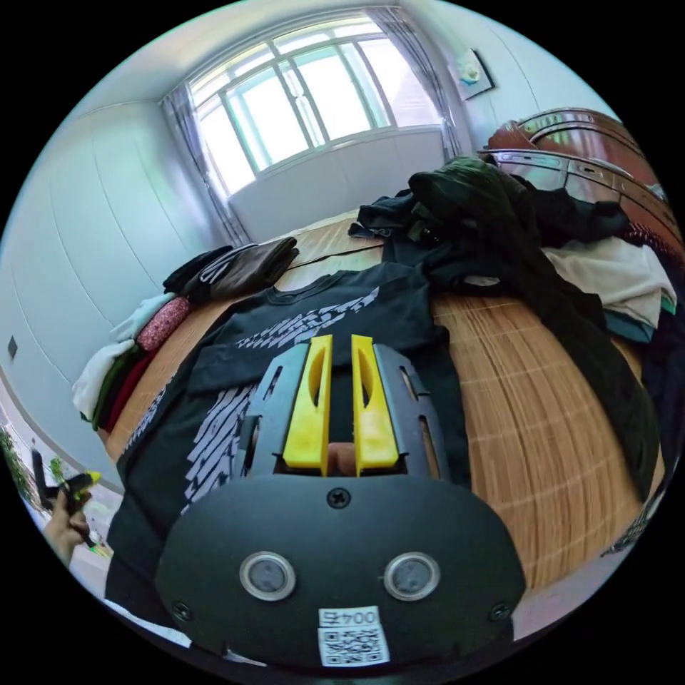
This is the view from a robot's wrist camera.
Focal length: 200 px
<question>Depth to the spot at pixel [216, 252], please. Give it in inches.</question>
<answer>32.2</answer>
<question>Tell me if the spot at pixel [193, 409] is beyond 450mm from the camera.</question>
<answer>No.</answer>
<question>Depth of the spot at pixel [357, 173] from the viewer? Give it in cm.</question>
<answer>144.0</answer>
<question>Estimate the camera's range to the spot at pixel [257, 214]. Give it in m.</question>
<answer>1.788</answer>
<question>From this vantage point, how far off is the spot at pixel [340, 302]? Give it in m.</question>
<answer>0.368</answer>
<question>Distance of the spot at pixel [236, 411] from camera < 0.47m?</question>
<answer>Yes.</answer>
